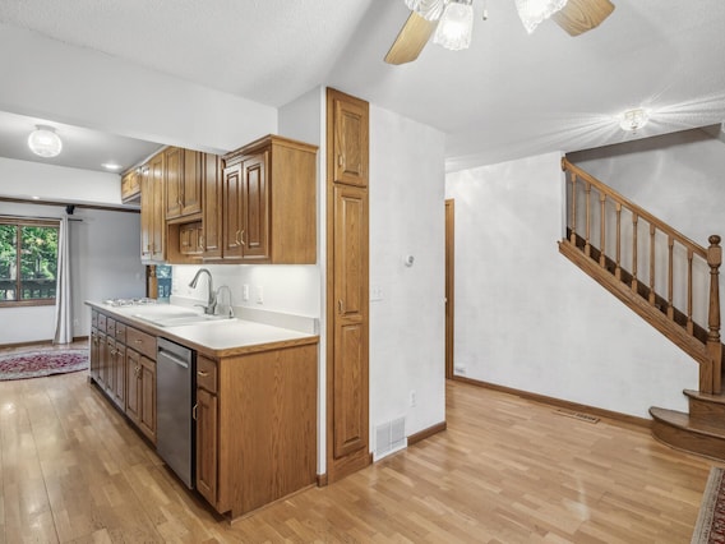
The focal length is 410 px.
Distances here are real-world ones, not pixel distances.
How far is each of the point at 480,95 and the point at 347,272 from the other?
1.46 meters

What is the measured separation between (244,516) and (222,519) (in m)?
0.11

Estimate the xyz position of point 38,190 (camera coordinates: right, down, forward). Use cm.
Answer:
(-395, -99, 486)

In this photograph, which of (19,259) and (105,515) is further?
(19,259)

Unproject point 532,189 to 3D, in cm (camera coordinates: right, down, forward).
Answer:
(172, -84, 425)

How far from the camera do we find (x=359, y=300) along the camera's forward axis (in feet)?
9.11

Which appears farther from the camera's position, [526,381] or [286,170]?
[526,381]

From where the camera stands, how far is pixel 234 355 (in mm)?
2142

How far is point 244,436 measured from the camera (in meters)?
2.20

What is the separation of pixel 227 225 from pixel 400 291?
52.8 inches

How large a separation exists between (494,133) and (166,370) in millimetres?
3094

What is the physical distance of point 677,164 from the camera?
4101 mm

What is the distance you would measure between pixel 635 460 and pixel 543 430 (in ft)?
2.10

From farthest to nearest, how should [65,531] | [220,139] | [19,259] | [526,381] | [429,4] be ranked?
[19,259], [526,381], [220,139], [65,531], [429,4]

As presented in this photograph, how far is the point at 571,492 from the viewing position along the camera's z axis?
8.26ft

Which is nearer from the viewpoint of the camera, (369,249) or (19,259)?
(369,249)

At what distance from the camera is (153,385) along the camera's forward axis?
9.15 feet

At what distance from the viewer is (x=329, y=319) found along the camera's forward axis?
102 inches

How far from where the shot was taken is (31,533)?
2015 mm

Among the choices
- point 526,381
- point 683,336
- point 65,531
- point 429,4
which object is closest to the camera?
point 429,4

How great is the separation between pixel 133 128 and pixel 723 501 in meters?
4.02

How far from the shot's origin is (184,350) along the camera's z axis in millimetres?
2363

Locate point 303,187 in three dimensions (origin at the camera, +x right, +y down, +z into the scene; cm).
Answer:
(-37, -53, 256)
